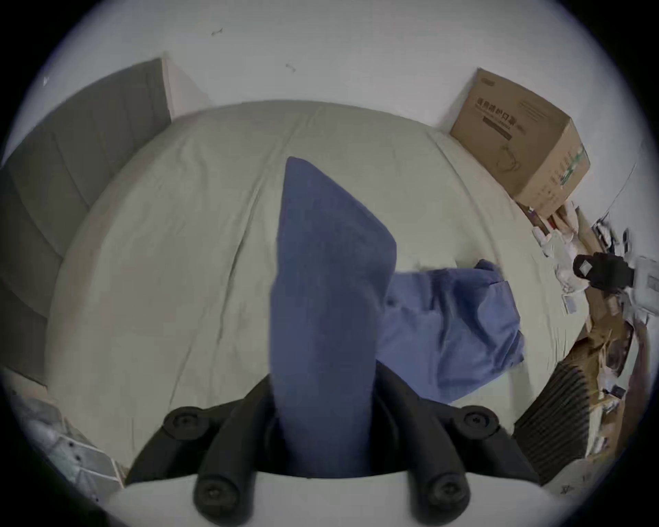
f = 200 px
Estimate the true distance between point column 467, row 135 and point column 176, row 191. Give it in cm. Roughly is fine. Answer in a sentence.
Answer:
They're about 125 cm apart.
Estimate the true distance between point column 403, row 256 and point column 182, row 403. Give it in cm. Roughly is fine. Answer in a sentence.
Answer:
They're about 34 cm apart.
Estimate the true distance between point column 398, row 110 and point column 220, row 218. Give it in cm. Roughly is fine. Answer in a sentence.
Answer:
They're about 102 cm apart.
